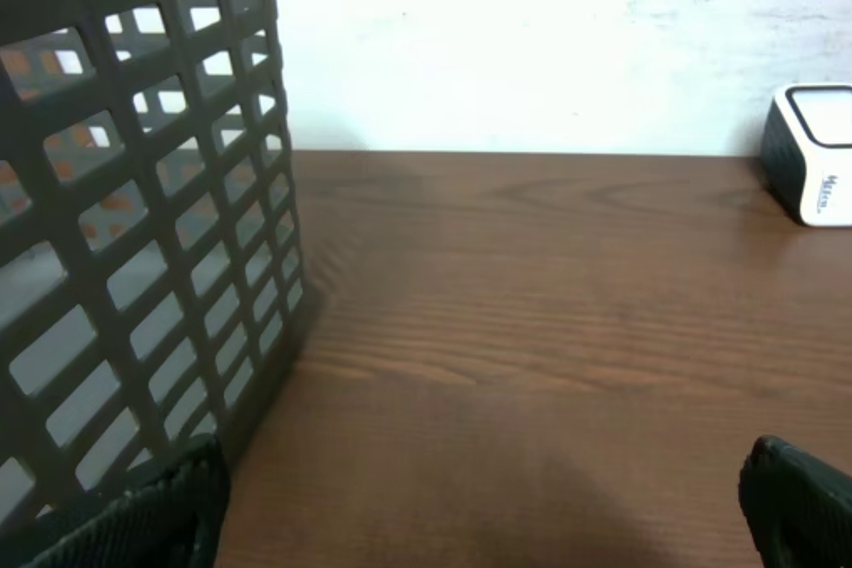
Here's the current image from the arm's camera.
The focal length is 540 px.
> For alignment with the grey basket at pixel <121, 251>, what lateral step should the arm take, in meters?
I'd say 0.106 m left.
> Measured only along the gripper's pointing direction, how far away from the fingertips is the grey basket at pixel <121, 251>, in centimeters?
7.7 cm along the approach axis.
